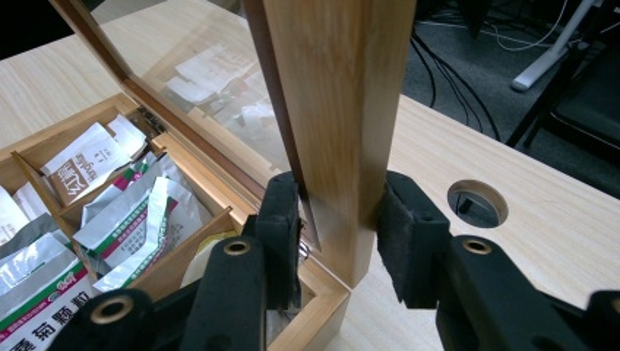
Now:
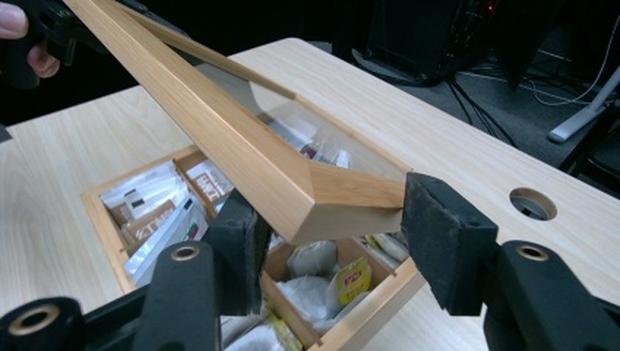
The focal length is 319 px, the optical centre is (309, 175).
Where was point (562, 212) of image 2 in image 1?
[514, 212]
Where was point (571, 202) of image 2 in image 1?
[526, 195]
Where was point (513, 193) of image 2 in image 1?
[455, 187]
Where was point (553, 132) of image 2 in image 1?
[516, 80]
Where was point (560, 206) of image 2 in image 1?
[512, 203]
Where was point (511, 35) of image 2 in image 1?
out of view
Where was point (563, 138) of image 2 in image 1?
[526, 86]
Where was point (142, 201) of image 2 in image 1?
out of view
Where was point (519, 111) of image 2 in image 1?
[482, 60]
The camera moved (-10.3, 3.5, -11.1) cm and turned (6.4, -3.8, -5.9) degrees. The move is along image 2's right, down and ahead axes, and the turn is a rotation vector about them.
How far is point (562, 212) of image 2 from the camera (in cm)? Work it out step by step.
Same point in image 1: (514, 212)
Lens distortion: small
With the camera's turn undone = (514, 212) rotated by (-6.4, 3.8, 5.9) degrees = (543, 275)
Disparity in y = 275 - 212 = 63 px
Pixels from centre = 275 - 175 = 100 px
Depth = (focal length * move down - pixels from centre * move ahead) / disparity = (319 * 3.5 - 100 * (-11.1)) / 63 = (1116.5 - (-1110)) / 63 = 2226.5 / 63 = 35.3 cm
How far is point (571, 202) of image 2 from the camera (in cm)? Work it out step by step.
Same point in image 1: (526, 195)
Lens distortion: small
With the camera's turn undone = (526, 195) rotated by (-6.4, 3.8, 5.9) degrees = (557, 258)
Disparity in y = 258 - 202 = 56 px
Pixels from centre = 258 - 175 = 83 px
Depth = (focal length * move down - pixels from centre * move ahead) / disparity = (319 * 3.5 - 83 * (-11.1)) / 56 = (1116.5 - (-921.3)) / 56 = 2037.8 / 56 = 36.4 cm
